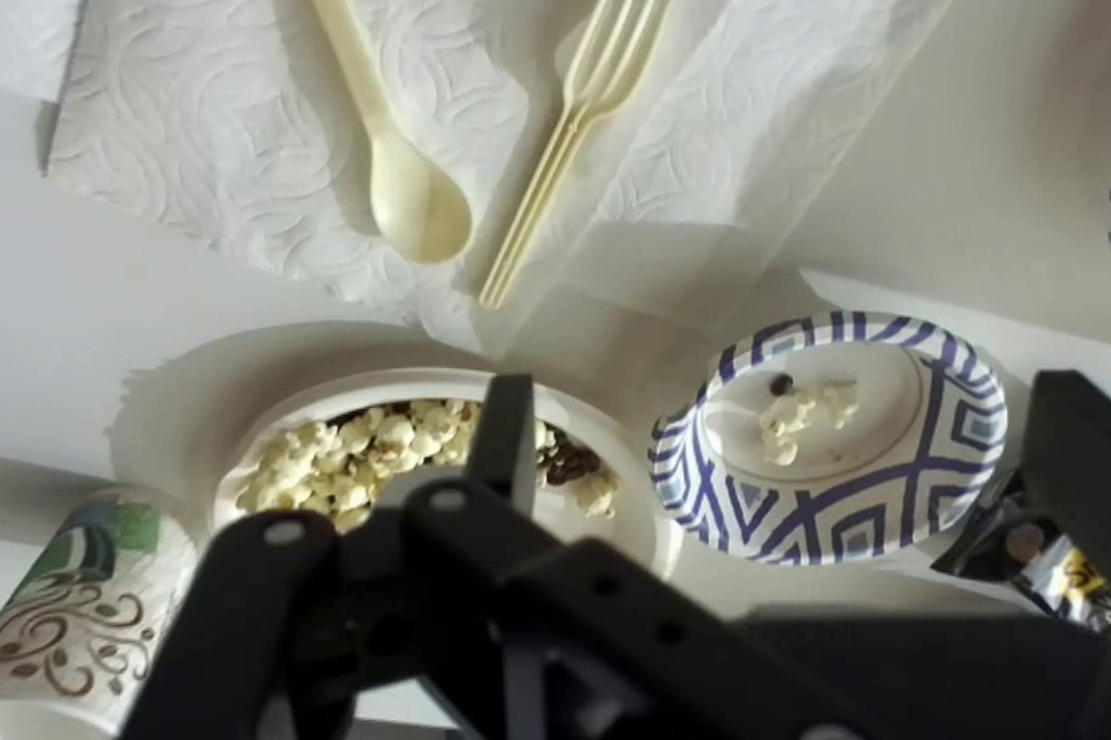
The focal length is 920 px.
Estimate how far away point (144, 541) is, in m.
0.413
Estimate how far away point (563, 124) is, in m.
0.323
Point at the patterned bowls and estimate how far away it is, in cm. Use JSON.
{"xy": [857, 516], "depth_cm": 42.9}
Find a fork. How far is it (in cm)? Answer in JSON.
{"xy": [578, 117], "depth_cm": 31.8}
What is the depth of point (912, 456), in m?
0.416
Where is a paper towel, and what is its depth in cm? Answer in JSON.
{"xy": [194, 77], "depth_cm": 30.6}
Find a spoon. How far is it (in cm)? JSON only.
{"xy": [365, 83], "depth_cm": 30.0}
